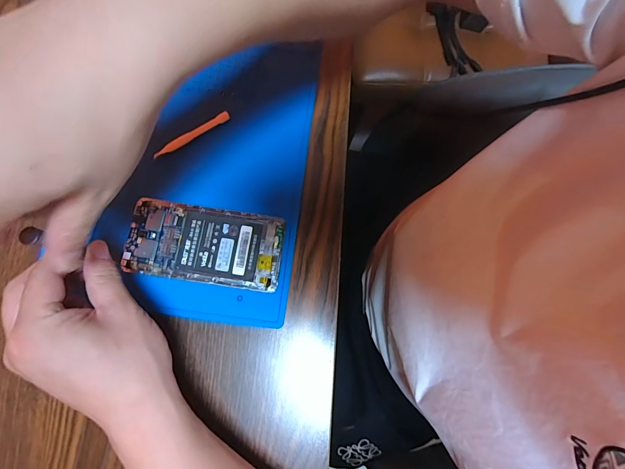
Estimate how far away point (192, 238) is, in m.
0.306
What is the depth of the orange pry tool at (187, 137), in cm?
33.5
